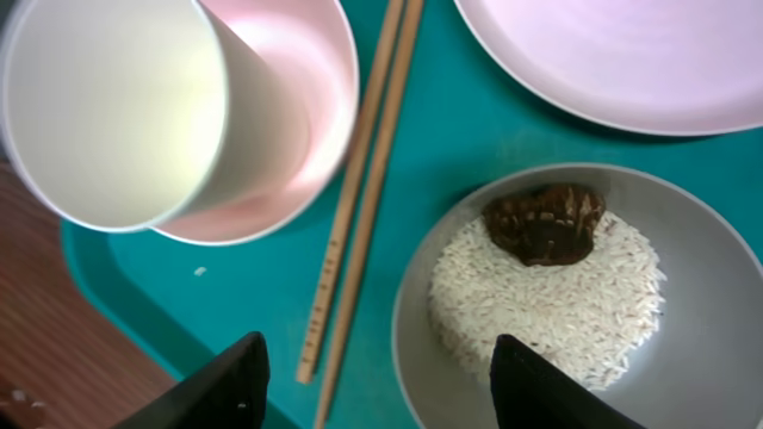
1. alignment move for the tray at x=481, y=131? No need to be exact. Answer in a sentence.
The end effector points straight at the tray at x=481, y=131 after shifting 0.05 m right and 0.03 m up.
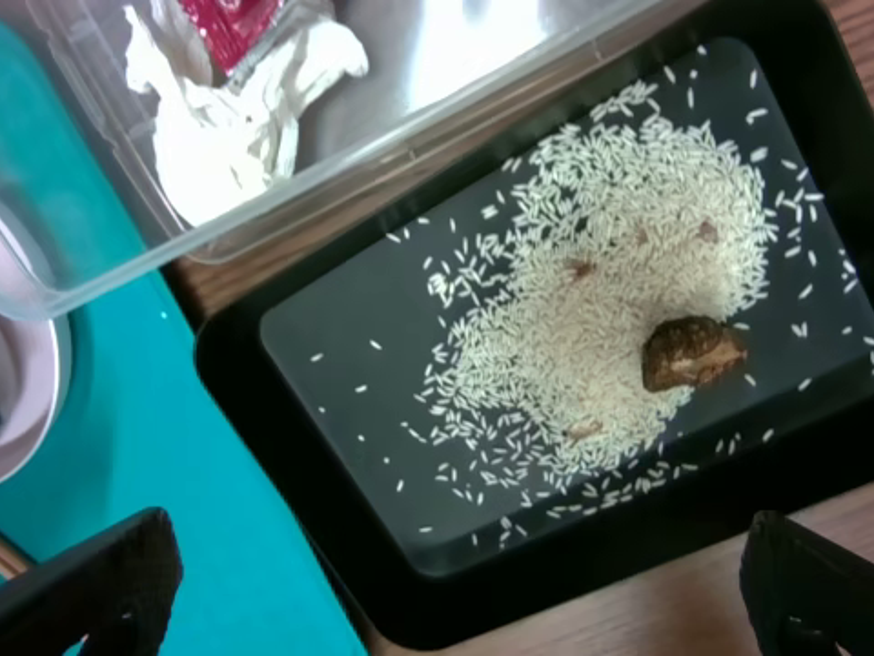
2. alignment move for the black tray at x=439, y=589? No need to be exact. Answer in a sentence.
The end effector points straight at the black tray at x=439, y=589 after shifting 0.01 m left and 0.18 m down.
